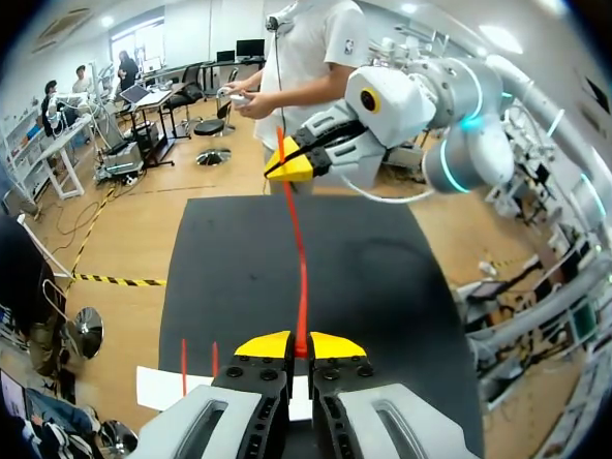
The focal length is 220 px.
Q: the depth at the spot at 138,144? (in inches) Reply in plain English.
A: From where the picture was taken, the spot at 138,144 is about 64.9 inches away.
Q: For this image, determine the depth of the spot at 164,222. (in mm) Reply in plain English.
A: The camera is separated from the spot at 164,222 by 1456 millimeters.
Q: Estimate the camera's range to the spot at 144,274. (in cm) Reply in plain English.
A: The range from the camera to the spot at 144,274 is 115.4 centimeters.
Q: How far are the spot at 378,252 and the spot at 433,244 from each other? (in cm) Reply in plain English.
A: Between the spot at 378,252 and the spot at 433,244, the distance is 146.3 centimeters.
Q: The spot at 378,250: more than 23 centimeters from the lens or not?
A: yep
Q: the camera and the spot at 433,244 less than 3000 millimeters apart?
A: yep
